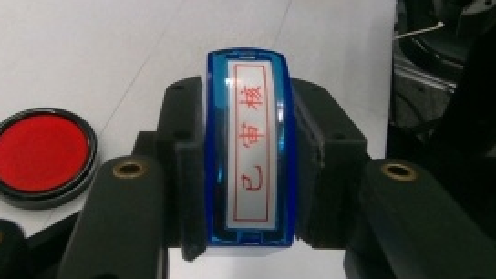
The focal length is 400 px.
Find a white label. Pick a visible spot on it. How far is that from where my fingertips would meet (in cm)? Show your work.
Where the fingertips would meet: pixel (232, 132), depth ≈ 10.8 cm
White label: pixel (250, 199), depth ≈ 10.0 cm
Forward = object depth − fingertip depth = 10.0 − 10.8 = -0.8 cm
Right of the fingertips ≈ 0.4 cm
Down from the fingertips ≈ 1.7 cm
Total distance = √(forward² + right² + down²) = √((-0.8)² + 0.4² + 1.7²) = 1.9 cm
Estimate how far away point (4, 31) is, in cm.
30.9
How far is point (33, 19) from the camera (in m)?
0.322
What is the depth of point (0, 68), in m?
0.290
